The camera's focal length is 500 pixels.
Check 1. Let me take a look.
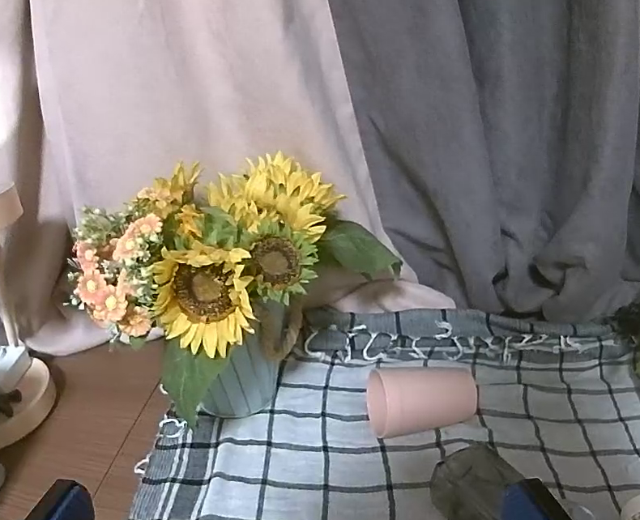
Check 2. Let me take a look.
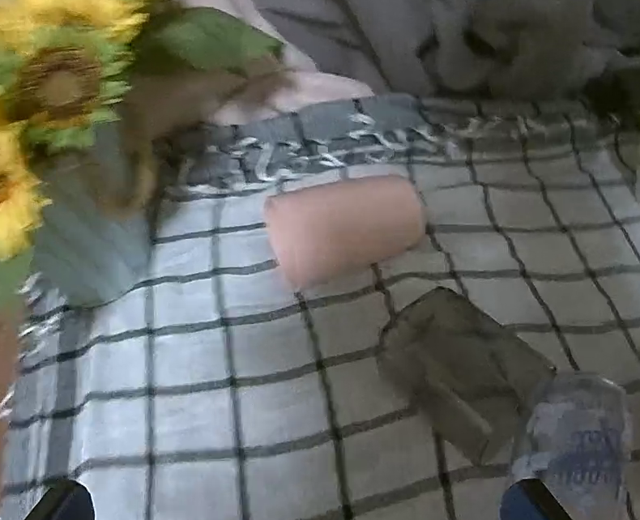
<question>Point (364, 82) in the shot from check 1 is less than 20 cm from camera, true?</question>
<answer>No</answer>
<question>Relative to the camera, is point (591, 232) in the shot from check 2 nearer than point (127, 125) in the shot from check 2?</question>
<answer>No</answer>
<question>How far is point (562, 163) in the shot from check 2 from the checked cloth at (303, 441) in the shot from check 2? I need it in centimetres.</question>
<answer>37.9</answer>
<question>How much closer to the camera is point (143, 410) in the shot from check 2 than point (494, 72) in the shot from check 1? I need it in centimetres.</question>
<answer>18.0</answer>
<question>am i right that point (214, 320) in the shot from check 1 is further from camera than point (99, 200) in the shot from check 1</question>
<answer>No</answer>
